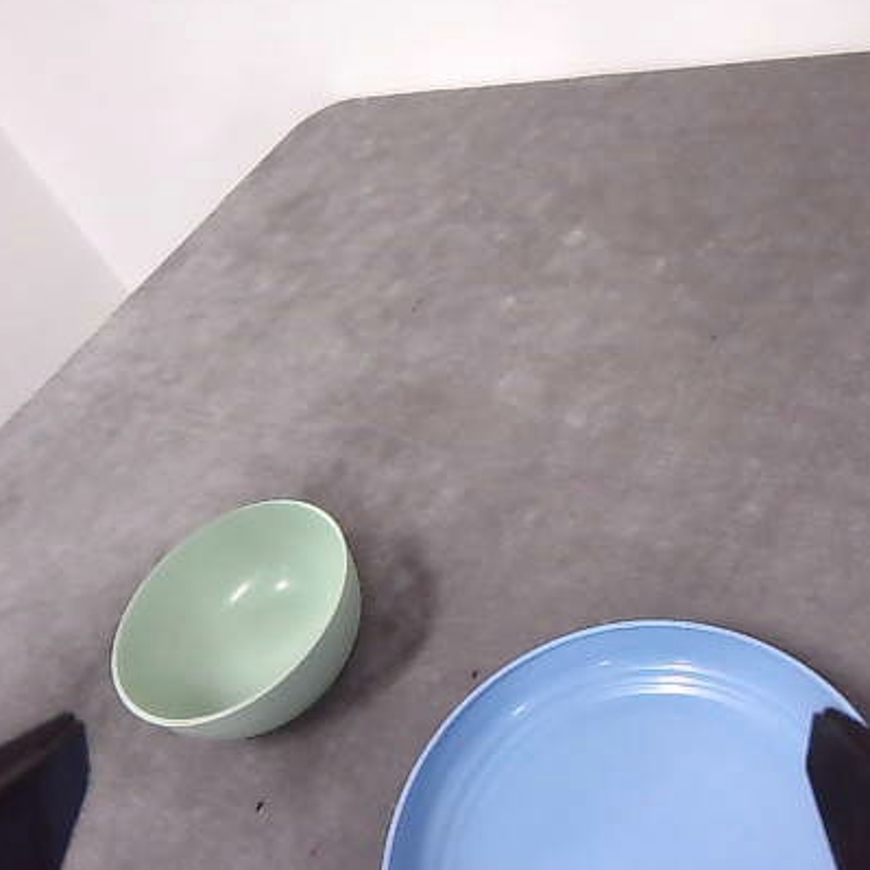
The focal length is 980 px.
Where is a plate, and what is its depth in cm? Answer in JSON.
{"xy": [637, 840], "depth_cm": 38.8}
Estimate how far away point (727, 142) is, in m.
0.682
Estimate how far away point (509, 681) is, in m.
0.435
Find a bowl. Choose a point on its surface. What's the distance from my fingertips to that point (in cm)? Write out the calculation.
Where the fingertips would meet: pixel (454, 743), depth ≈ 12.3 cm
Bowl: pixel (238, 620), depth ≈ 56.9 cm
Forward = object depth − fingertip depth = 56.9 − 12.3 = 44.6 cm
Right of the fingertips ≈ -12.2 cm
Down from the fingertips ≈ 3.6 cm
Straight-line distance = √(forward² + right² + down²) = √(44.6² + (-12.2)² + 3.6²) = 46.4 cm
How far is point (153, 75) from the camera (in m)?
1.104
